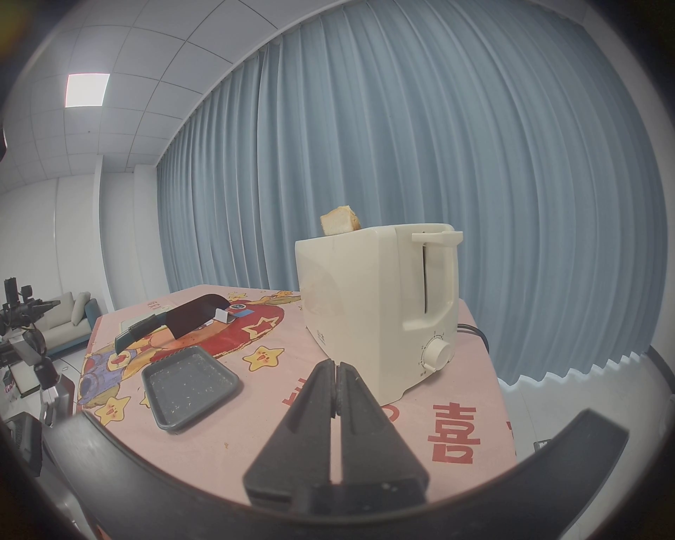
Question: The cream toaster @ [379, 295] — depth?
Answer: 13.1 centimetres from the camera.

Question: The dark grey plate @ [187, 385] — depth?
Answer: 16.7 centimetres from the camera.

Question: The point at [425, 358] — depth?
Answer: 15.0 centimetres from the camera.

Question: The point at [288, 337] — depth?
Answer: 29.4 centimetres from the camera.

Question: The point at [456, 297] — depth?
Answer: 17.7 centimetres from the camera.

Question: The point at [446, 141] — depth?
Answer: 68.1 centimetres from the camera.

